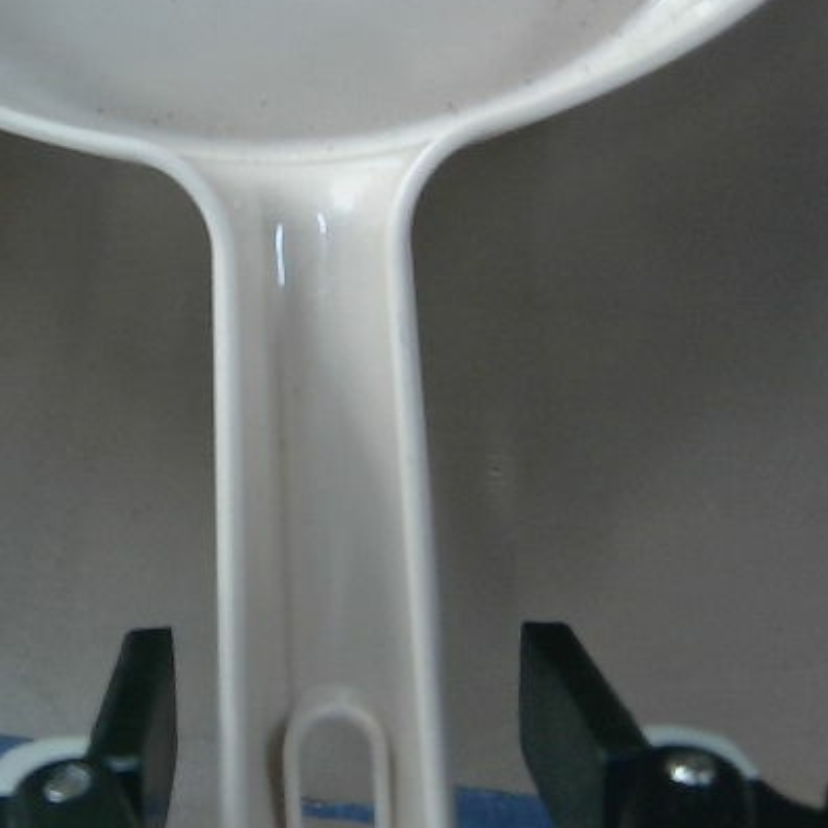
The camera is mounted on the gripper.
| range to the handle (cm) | 13 |
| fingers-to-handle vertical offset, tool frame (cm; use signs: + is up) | 3 |
